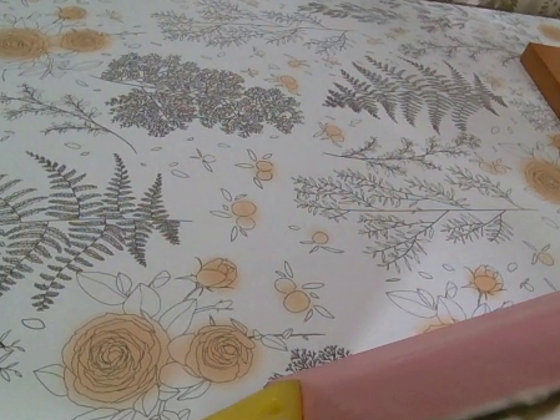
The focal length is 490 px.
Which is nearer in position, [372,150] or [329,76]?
[372,150]

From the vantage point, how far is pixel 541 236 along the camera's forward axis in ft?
0.925

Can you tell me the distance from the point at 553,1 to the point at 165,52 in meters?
0.451

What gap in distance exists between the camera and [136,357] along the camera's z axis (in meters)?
0.193

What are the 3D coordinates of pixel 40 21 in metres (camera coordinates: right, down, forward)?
(-0.167, -0.131, 0.350)

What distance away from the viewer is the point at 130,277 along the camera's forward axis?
0.218 meters

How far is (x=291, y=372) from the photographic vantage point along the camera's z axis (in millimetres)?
199

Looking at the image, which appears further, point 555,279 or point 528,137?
point 528,137

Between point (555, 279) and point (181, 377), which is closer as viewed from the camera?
point (181, 377)

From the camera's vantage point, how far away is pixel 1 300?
7.89 inches

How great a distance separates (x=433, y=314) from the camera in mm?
230

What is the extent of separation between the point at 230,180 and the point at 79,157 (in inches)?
3.17

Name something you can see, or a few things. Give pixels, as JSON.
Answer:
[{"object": "pink wall", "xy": [497, 357]}]

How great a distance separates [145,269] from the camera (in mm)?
222

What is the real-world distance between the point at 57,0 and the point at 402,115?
269mm

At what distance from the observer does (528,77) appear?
1.390 ft

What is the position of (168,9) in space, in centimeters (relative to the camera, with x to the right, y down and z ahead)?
(-8.7, -15.8, 39.4)

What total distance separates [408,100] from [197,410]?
0.271m
